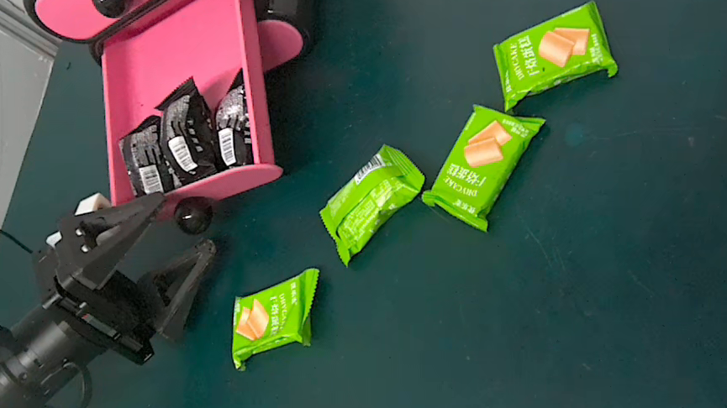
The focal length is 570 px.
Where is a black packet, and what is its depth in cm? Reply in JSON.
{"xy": [185, 110], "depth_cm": 44.9}
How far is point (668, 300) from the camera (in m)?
0.299
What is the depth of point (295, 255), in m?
0.450
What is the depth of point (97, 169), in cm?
68.0
